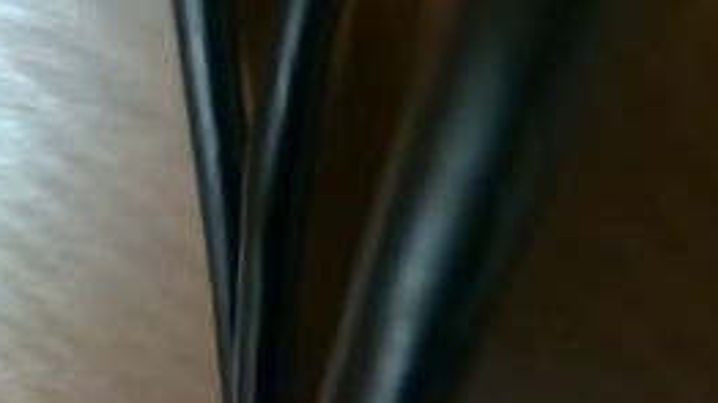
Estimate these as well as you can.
point <269, 297> z distance from camera ... 0.076 m.
distance from camera to point <195, 270> ... 0.080 m.
lens-to-point <72, 185> distance ... 0.076 m.
distance camera to point <267, 72> ... 0.070 m.
point <653, 382> range from camera ... 0.089 m.
